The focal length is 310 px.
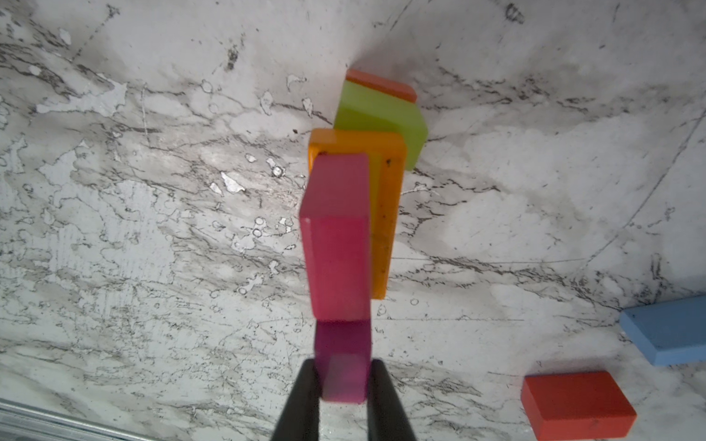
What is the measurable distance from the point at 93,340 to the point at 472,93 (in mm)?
300

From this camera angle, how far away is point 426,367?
0.806 ft

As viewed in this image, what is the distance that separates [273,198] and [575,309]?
0.20 meters

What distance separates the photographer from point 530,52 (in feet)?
0.41

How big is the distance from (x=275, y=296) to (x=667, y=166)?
0.726 ft

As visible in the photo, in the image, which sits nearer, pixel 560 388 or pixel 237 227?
pixel 237 227

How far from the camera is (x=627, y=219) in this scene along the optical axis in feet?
0.56

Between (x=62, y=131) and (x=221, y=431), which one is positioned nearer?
(x=62, y=131)

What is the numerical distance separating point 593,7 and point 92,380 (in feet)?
1.31

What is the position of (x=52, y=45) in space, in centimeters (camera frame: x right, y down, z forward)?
(-12.9, -7.0, 12.6)

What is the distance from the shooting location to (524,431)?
29.6cm

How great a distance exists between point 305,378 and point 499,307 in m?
0.16

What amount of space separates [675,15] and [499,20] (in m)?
0.07

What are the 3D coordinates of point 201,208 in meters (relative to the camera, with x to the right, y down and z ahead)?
(-0.084, -0.007, 0.170)

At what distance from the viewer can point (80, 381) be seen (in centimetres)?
26.5

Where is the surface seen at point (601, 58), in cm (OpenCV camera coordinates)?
(10.2, -6.3, 12.7)

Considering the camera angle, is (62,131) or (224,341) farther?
(224,341)

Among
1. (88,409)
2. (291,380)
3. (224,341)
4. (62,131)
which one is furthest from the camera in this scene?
(88,409)

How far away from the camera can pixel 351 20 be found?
0.12 m

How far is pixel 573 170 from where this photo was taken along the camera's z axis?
0.509ft

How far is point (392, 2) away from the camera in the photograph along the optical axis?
11.7 centimetres

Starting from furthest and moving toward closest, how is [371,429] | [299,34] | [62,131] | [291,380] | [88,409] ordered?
[88,409] > [291,380] > [62,131] > [299,34] > [371,429]

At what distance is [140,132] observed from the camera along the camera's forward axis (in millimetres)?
147
